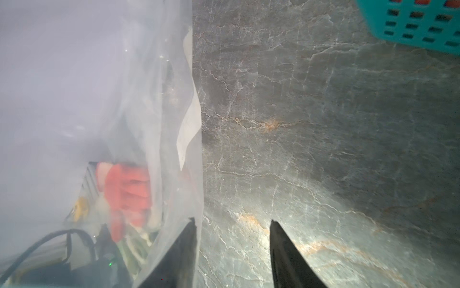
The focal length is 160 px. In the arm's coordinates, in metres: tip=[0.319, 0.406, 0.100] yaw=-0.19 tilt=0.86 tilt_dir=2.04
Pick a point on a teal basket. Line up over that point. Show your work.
Teal basket: at (422, 23)
Where the gripper would land: (279, 204)
Gap right in the picture ≈ 0.102 m
Gap up in the picture ≈ 0.108 m
Picture right, in the arm's axes = (cos(yaw), sin(yaw)) = (cos(-0.19), sin(-0.19)) = (0.982, -0.189)
Picture up, in the arm's axes = (-sin(yaw), cos(yaw)) = (0.189, 0.982)
Move = gap right · picture right + gap up · picture up = 0.102 · (0.982, -0.189) + 0.108 · (0.189, 0.982) = (0.121, 0.087) m
Target = tip + move = (0.319, 0.406) + (0.121, 0.087) = (0.440, 0.493) m
Length of the move = √(0.121² + 0.087²) = 0.149 m
Lined up before moving (within 0.02 m)? 0.149 ≥ 0.02, so no
